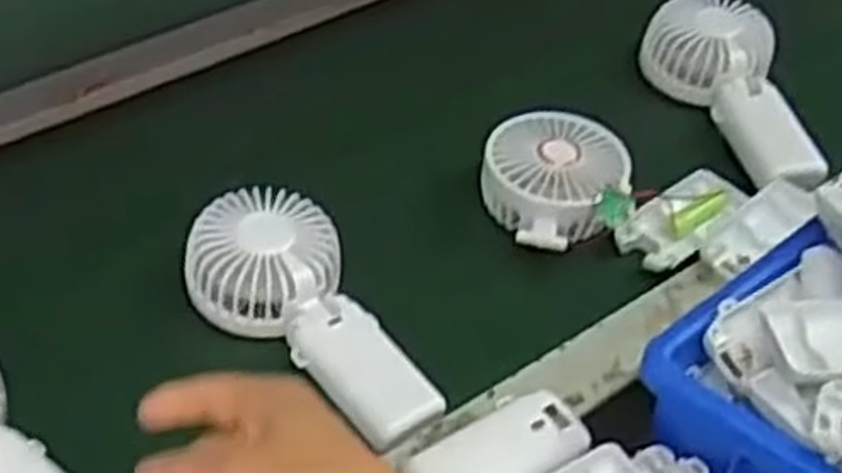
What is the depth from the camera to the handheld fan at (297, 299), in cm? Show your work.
Edges: (221, 195), (384, 450)
Real span across the view ≈ 16.6 cm
Span in the image = √((384 - 221)² + (450 - 195)²) = 303 px
Focal length ≈ 1090 px
Depth = focal length × real span / span in the image = 1090 × 16.6 / 303 = 59.7 cm
